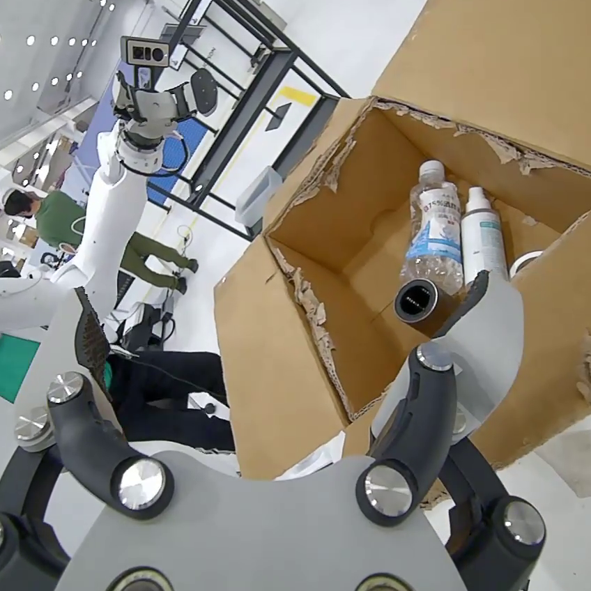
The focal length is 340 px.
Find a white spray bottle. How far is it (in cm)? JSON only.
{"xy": [482, 234], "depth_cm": 35.0}
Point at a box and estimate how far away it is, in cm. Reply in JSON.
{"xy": [541, 91], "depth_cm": 21.6}
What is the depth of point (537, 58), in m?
0.222
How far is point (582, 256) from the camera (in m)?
0.165
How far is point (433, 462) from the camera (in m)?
0.061
